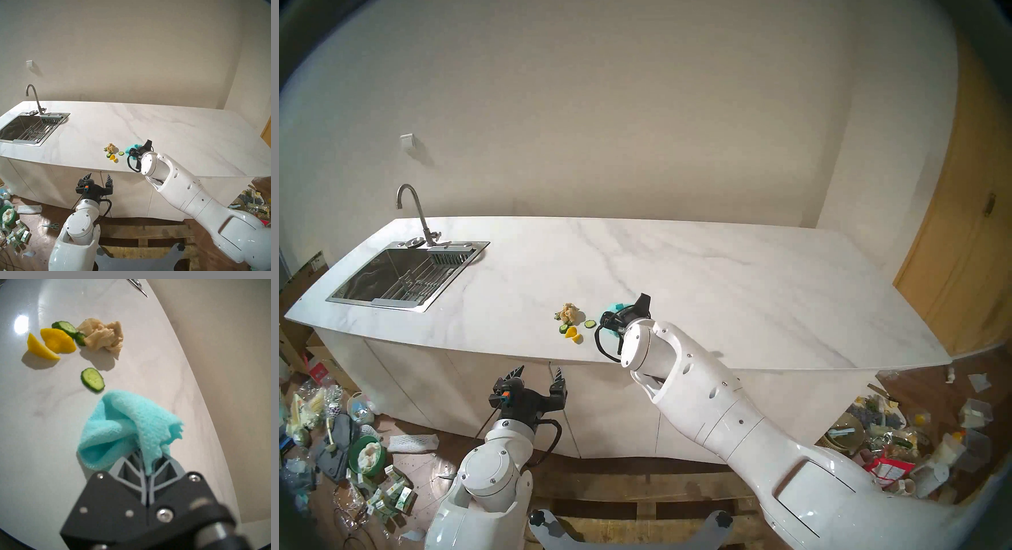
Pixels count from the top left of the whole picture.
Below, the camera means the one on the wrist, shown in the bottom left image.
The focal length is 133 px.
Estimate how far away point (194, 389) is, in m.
0.653
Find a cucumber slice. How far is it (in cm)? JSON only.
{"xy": [92, 380], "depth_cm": 15.3}
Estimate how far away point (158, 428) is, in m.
0.086
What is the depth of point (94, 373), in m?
0.158
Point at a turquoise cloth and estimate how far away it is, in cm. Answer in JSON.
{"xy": [127, 425], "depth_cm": 10.6}
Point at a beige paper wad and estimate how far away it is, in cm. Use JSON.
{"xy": [105, 336], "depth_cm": 16.1}
